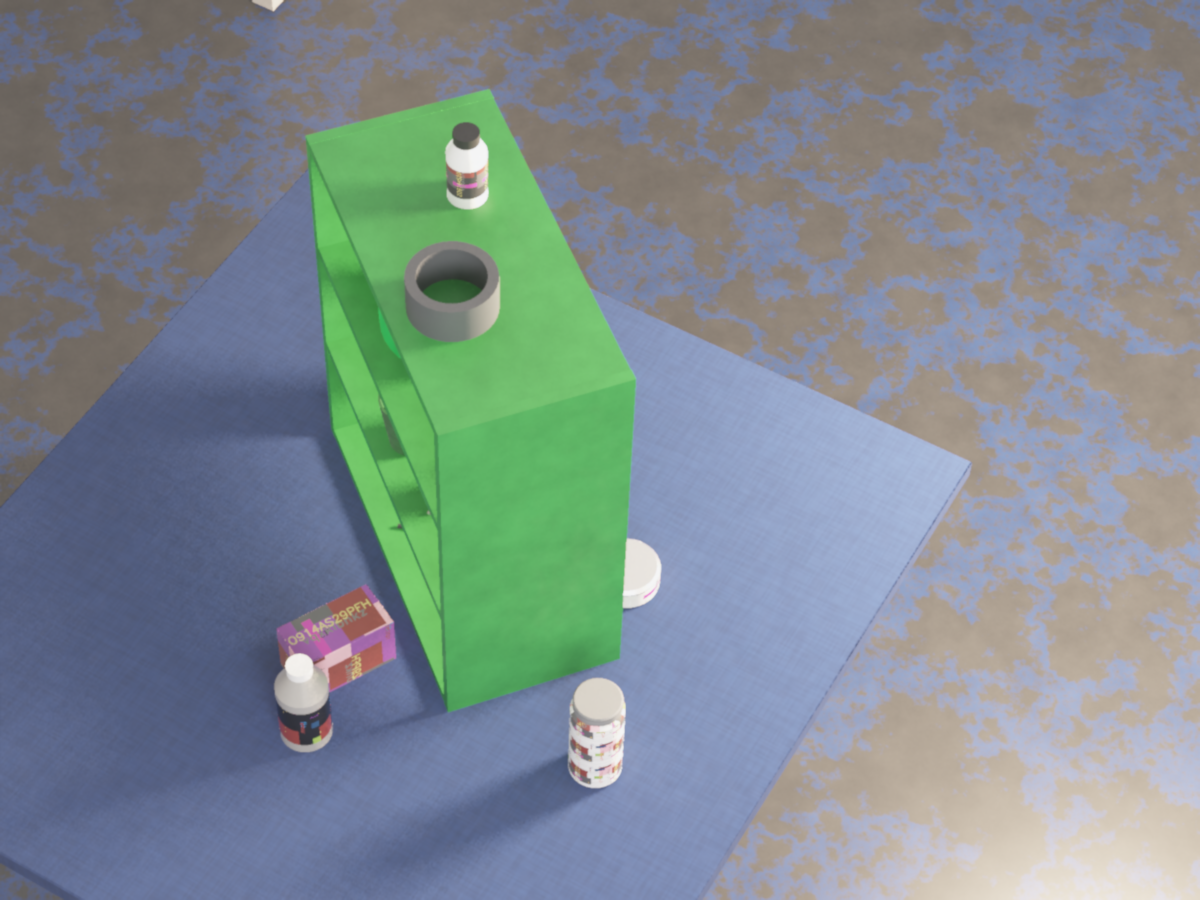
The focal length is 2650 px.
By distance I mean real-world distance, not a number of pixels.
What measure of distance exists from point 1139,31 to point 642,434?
1.872m

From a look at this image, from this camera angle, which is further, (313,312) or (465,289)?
(313,312)

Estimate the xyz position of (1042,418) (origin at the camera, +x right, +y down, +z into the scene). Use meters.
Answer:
(0.714, -0.051, 4.276)

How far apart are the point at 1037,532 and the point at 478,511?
5.029 ft

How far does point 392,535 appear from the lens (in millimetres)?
3267

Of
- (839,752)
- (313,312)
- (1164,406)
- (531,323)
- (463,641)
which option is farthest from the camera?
(1164,406)

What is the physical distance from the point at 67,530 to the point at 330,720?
1.477ft

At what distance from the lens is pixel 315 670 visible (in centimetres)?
302.4

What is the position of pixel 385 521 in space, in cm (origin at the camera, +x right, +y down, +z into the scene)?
(-26.5, 8.8, 327.9)

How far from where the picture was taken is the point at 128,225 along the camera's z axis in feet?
14.700

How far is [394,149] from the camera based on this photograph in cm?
295.5

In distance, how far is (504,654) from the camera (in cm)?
307.7

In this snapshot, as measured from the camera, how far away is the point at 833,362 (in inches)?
170.73

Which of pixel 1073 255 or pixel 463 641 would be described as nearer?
pixel 463 641

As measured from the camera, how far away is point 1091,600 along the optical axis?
406.0 cm

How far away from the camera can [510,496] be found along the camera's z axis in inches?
111.77

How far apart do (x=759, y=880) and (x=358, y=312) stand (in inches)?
45.77
